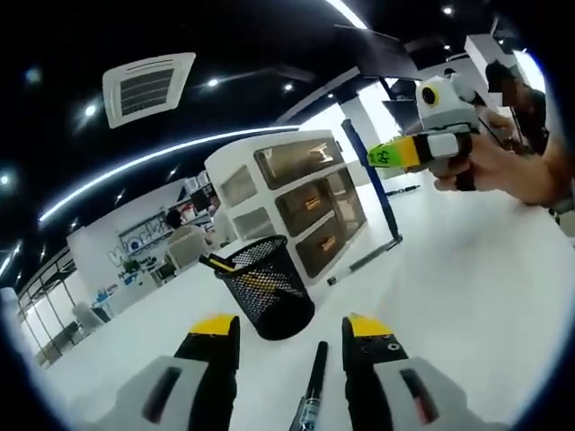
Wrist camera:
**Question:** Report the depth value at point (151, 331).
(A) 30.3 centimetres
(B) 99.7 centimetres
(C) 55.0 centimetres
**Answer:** (A) 30.3 centimetres

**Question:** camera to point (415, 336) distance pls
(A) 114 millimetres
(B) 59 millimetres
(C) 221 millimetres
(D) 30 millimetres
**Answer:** (A) 114 millimetres

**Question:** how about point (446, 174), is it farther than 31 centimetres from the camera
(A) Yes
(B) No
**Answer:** (B) No

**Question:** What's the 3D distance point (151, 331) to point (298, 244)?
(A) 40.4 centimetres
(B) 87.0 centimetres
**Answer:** (A) 40.4 centimetres

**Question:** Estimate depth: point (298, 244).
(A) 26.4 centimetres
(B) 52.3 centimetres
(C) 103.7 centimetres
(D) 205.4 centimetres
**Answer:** (A) 26.4 centimetres

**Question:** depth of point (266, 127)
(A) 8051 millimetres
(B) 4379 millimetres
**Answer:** (B) 4379 millimetres

